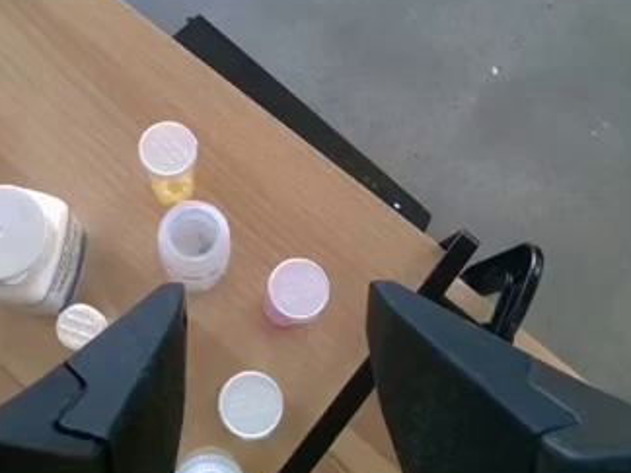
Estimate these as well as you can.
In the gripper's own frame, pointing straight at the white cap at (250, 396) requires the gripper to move down.
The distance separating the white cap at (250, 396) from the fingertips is 20.5 cm.
